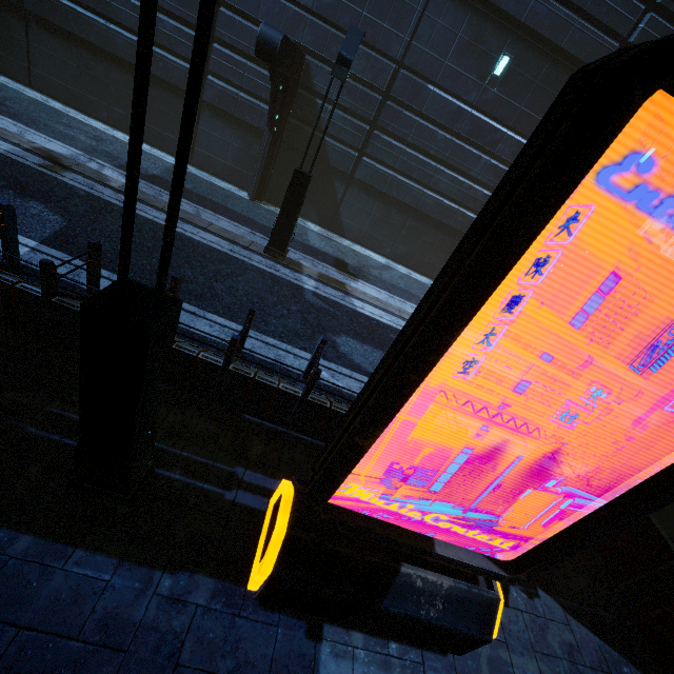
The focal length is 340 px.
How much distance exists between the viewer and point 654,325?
1522cm

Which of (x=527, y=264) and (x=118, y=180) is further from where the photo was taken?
(x=527, y=264)

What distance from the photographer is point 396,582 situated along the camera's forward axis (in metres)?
3.30

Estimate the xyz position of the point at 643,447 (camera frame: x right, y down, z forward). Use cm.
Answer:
(247, 89, 271)

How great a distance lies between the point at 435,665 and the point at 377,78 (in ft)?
47.2

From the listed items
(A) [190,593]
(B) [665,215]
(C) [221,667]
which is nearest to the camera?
(C) [221,667]

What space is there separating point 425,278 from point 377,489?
447 inches

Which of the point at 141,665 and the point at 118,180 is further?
the point at 118,180

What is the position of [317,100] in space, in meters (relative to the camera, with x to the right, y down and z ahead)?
(-0.68, -8.24, 11.74)

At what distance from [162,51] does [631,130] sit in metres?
16.2

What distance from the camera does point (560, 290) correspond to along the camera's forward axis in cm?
1489

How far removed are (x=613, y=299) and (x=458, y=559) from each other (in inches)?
641

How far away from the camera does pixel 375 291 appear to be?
11250mm

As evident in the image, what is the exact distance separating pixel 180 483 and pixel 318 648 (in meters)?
2.26

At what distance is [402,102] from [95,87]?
1109cm

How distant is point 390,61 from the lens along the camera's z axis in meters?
11.1

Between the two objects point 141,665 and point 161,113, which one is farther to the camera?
point 161,113

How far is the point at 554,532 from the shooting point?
3.23 metres

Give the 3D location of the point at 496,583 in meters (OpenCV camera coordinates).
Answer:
(1.72, 2.67, 3.64)

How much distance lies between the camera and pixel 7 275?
4.55 metres

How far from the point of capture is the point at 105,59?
38.5 feet

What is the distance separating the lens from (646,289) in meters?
14.4

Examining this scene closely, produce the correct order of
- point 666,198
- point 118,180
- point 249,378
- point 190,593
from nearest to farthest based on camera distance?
1. point 190,593
2. point 249,378
3. point 118,180
4. point 666,198
